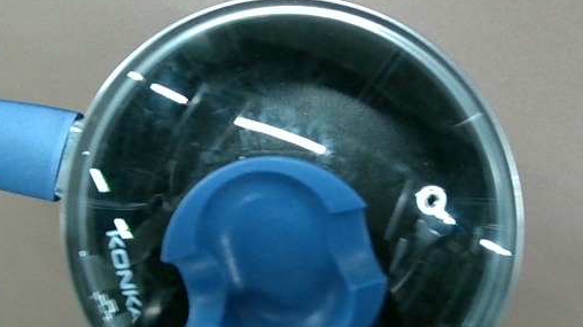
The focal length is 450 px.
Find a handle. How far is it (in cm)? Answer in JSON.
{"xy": [1, 145], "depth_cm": 17.6}
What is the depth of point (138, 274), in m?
0.163
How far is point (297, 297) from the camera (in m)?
0.130
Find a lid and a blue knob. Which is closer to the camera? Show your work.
Lid: at (317, 82), depth: about 16.3 cm
Blue knob: at (266, 240), depth: about 12.9 cm
Comparison: 12.9 < 16.3
Closer: blue knob
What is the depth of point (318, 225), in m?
0.127
